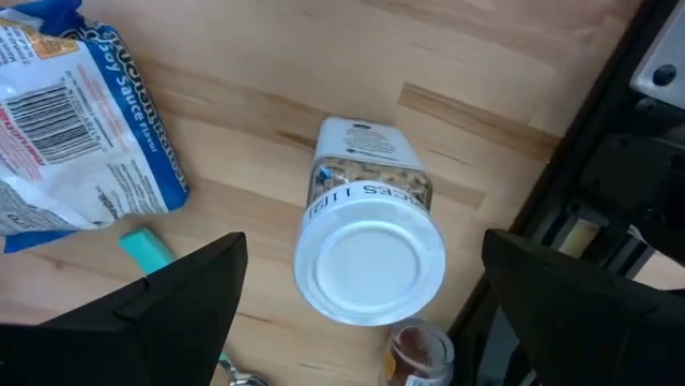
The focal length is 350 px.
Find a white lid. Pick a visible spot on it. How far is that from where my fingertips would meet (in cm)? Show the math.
Where the fingertips would meet: pixel (374, 251), depth ≈ 10.9 cm
White lid: pixel (368, 263), depth ≈ 9.9 cm
Ahead = object depth − fingertip depth = 9.9 − 10.9 = -1.0 cm
Right of the fingertips ≈ -0.3 cm
Down from the fingertips ≈ 0.2 cm
Distance = √(ahead² + right² + down²) = √((-1.0)² + (-0.3)² + 0.2²) = 1.1 cm
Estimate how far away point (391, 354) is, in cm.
22.7
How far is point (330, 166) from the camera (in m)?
0.117
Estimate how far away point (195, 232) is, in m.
0.220
